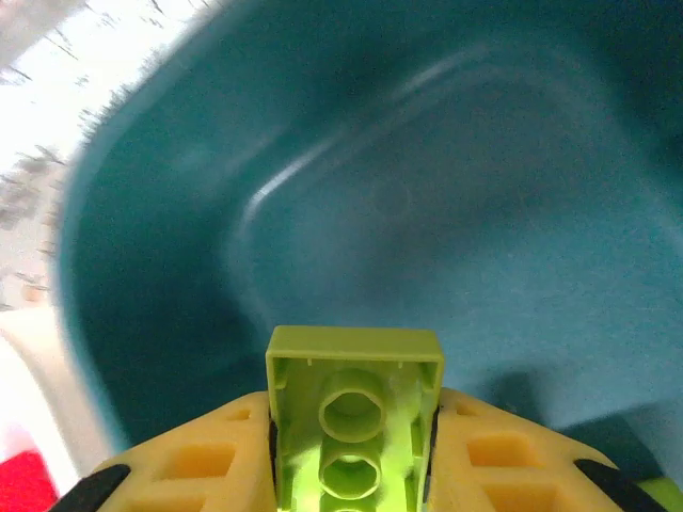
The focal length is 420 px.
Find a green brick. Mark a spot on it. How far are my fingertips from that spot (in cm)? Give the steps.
Where the fingertips would meet: at (349, 414), depth ≈ 9.3 cm
Green brick: at (354, 392), depth ≈ 8.1 cm
Forward = object depth − fingertip depth = 8.1 − 9.3 = -1.2 cm
Right of the fingertips ≈ 0.1 cm
Down from the fingertips ≈ -0.9 cm
Total distance = √(forward² + right² + down²) = √((-1.2)² + 0.1² + (-0.9)²) = 1.5 cm
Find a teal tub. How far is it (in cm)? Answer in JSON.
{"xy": [454, 168], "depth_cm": 13.1}
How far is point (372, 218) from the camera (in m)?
0.14
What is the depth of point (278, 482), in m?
0.09
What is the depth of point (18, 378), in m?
0.12
